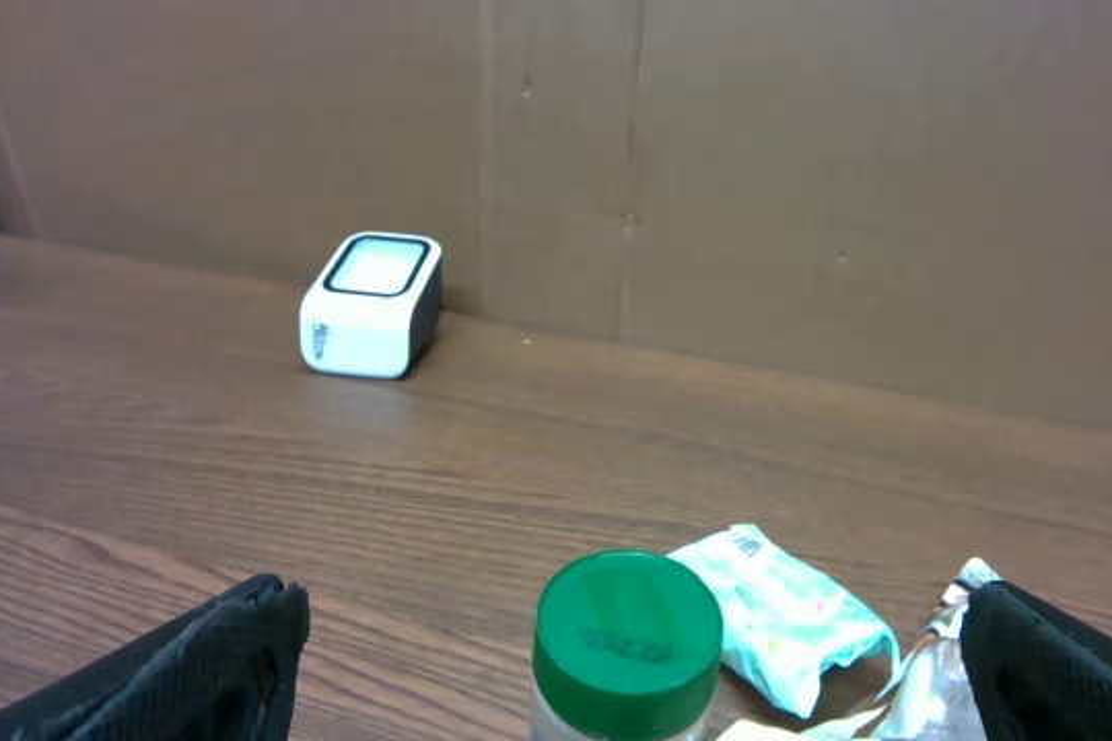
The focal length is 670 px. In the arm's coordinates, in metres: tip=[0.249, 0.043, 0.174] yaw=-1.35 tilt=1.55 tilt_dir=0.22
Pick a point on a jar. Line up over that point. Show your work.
Jar: at (631, 643)
Going straight down, the gripper lands: below the image
Gap right in the image ≈ 0.004 m
Gap up in the image ≈ 0.087 m
Image right, in the arm's axes = (cos(yaw), sin(yaw)) = (cos(-1.35), sin(-1.35)) = (0.219, -0.976)
Image up, in the arm's axes = (-sin(yaw), cos(yaw)) = (0.976, 0.219)
Move = gap right × image right + gap up × image up = 0.004 × (0.219, -0.976) + 0.087 × (0.976, 0.219) = (0.086, 0.015) m
New position = tip + move = (0.249, 0.043) + (0.086, 0.015) = (0.335, 0.058) m
Length of the move = √(0.086² + 0.015²) = 0.087 m
Lined up before moving (within 0.02 m)? 0.087 ≥ 0.02, so no
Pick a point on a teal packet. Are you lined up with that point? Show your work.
Teal packet: at (785, 610)
Going straight down, the gripper lands: below the image
Gap right in the image ≈ 0.081 m
Gap up in the image ≈ 0.167 m
Image right, in the arm's axes = (cos(yaw), sin(yaw)) = (cos(-1.35), sin(-1.35)) = (0.219, -0.976)
Image up, in the arm's axes = (-sin(yaw), cos(yaw)) = (0.976, 0.219)
Move = gap right × image right + gap up × image up = 0.081 × (0.219, -0.976) + 0.167 × (0.976, 0.219) = (0.181, -0.042) m
New position = tip + move = (0.249, 0.043) + (0.181, -0.042) = (0.430, 0.001) m
Length of the move = √(0.181² + (-0.042)²) = 0.186 m
Lined up (within 0.02 m)? 0.186 ≥ 0.02, so no
